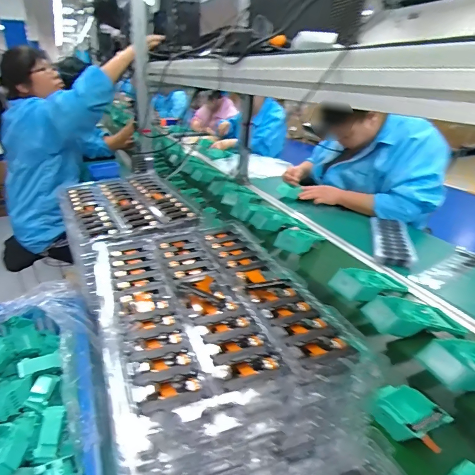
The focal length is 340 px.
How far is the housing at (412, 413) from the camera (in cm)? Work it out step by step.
Endpoints: (380, 388), (433, 429)
Real span ≈ 10.0 cm
Span in pixels = √((433 − 380)² + (429 − 388)²) = 67 px
Depth = focal length × real span / span in pixels = 340 × 10.0 / 67 = 50.7 cm
